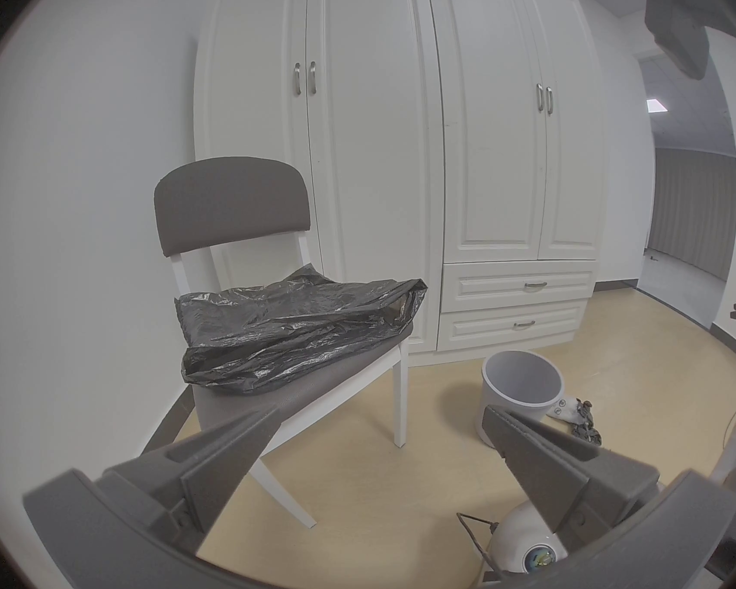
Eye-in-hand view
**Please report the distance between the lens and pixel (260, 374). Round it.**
26 centimetres

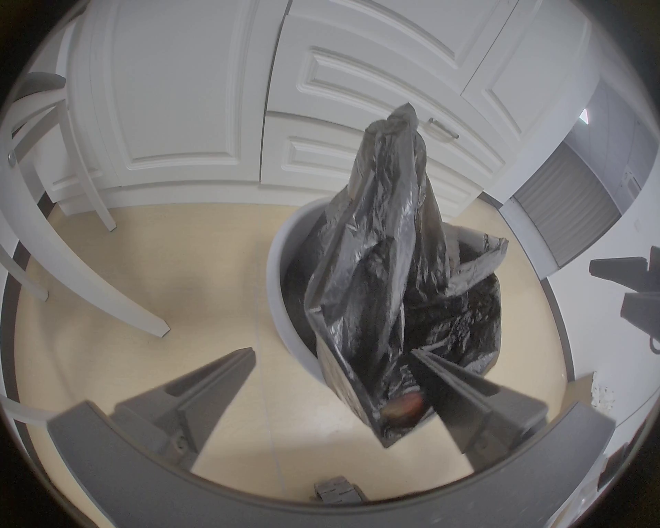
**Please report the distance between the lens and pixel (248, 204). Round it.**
47 centimetres

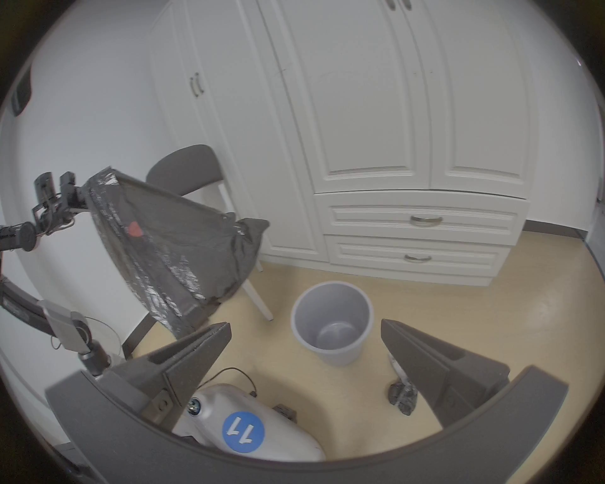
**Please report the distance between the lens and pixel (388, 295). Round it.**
66 centimetres

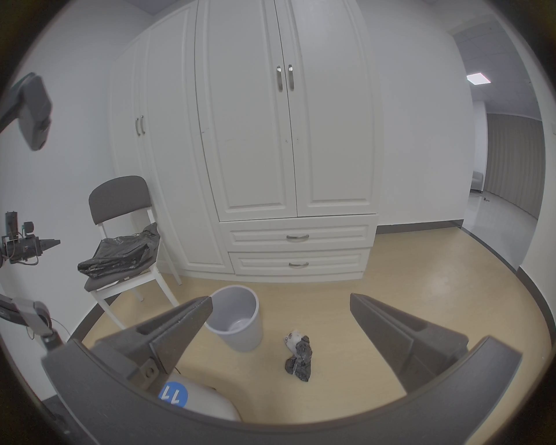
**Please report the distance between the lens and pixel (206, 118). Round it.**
54 centimetres

